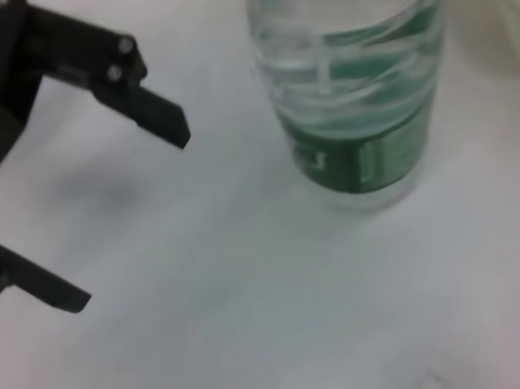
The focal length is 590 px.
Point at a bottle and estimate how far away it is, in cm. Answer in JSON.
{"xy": [349, 67], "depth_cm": 16.7}
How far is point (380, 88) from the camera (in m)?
0.176
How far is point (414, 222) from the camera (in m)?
0.265
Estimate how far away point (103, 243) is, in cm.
29.1
